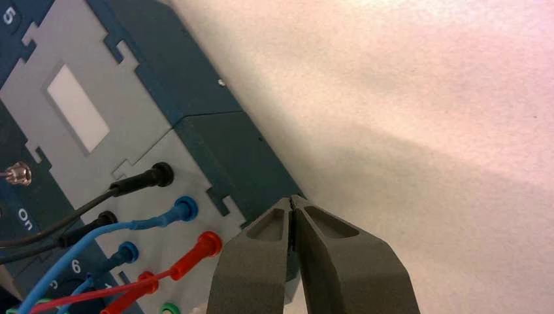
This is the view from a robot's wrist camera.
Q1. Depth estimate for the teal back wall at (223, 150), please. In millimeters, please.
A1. 153 mm

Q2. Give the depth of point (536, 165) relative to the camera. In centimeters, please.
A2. 16.8 cm

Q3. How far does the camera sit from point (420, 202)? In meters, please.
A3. 0.192 m

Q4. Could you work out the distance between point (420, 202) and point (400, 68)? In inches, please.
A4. 3.6 in

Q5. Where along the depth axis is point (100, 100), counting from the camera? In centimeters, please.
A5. 16.0 cm

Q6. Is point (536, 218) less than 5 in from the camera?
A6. No

